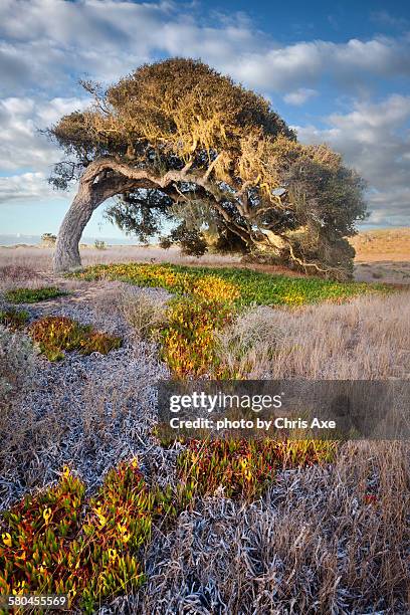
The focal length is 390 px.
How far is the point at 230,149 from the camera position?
1576 centimetres

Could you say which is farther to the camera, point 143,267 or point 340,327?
point 143,267

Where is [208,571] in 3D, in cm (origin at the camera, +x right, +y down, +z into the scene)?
(2, 173, 254)

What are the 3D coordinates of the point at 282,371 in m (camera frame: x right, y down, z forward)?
(1.23, 1.00, 6.10)

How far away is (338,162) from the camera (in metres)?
16.7

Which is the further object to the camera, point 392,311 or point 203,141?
point 203,141

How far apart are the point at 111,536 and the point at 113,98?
1754cm

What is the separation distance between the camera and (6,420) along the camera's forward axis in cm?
399

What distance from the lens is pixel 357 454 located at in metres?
3.94

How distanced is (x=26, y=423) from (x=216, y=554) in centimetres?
232

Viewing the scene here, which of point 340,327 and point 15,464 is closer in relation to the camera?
point 15,464

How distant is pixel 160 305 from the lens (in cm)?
862

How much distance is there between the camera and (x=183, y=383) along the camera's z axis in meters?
5.31

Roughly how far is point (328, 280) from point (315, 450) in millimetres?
16435

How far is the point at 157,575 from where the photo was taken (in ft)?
7.97

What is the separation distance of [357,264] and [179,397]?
35178 millimetres

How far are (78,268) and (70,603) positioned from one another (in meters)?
14.9

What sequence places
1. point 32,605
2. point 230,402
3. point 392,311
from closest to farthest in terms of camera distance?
1. point 32,605
2. point 230,402
3. point 392,311

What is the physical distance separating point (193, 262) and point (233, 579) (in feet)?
71.4

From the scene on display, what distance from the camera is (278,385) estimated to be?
5543mm

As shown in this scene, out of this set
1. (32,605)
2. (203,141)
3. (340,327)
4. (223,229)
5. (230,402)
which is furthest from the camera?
(223,229)

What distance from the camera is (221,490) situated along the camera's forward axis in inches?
126

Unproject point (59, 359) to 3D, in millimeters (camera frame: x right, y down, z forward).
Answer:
(-2332, 831, 6223)
